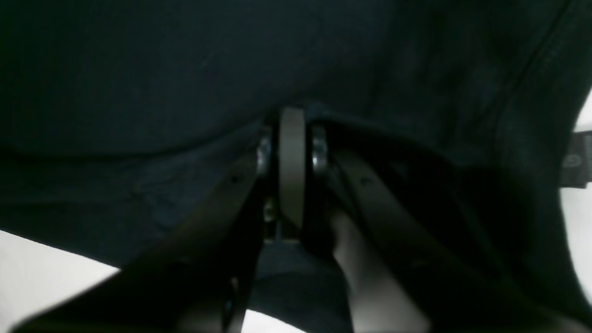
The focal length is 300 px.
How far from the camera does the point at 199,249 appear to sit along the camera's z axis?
61 mm

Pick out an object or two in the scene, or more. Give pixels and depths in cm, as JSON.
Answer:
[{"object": "neck tag", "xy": [587, 158], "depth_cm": 13.4}]

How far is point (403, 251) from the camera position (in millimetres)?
61

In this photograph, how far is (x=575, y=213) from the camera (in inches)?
5.42

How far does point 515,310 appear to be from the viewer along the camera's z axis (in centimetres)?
4.9
